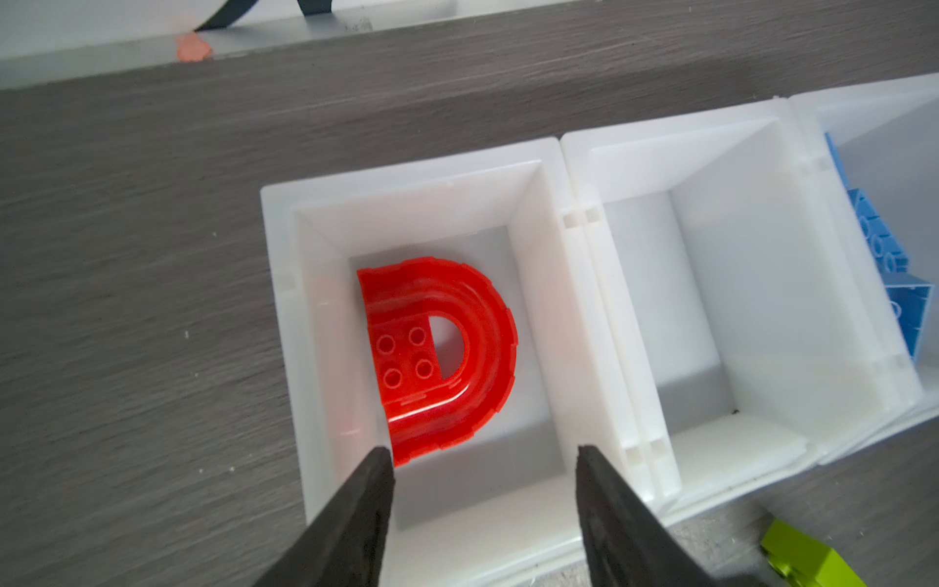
I'd like to know the width of the red arch lego.
A. 0.9cm B. 1.9cm C. 7.6cm D. 3.8cm
Answer: C. 7.6cm
The red arch lego — depth?
A. 11.8cm B. 45.3cm C. 29.0cm D. 18.5cm
Answer: D. 18.5cm
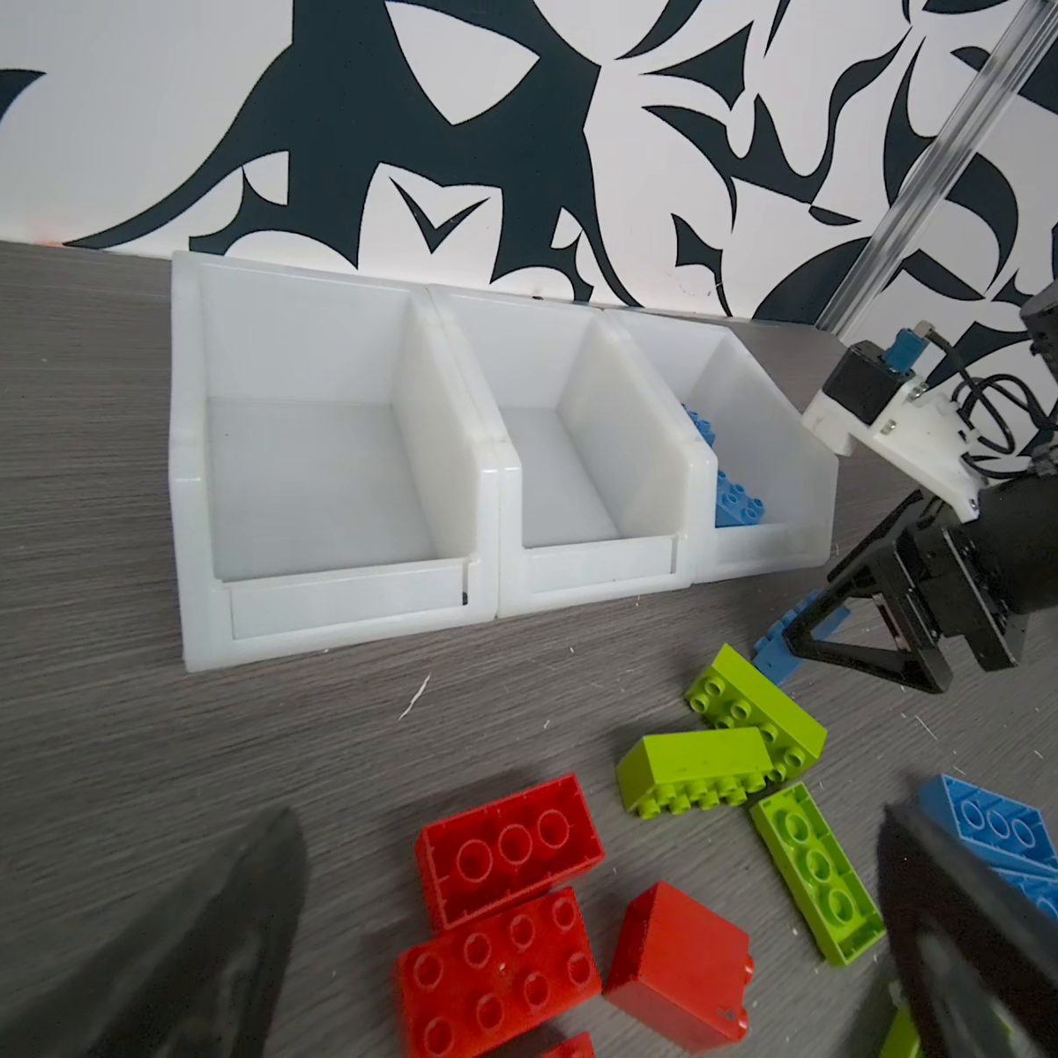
The red bricks — depth?
A. 102.0cm B. 22.1cm C. 47.5cm
Answer: B. 22.1cm
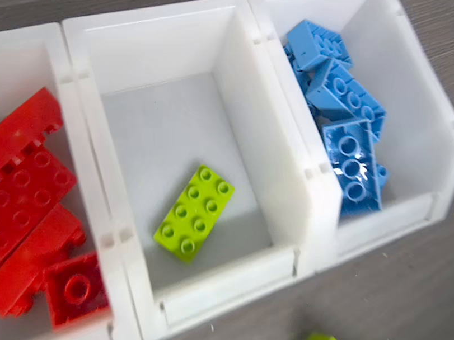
The blue legos at [347, 133] — depth?
A. 52.1cm B. 26.7cm
Answer: B. 26.7cm
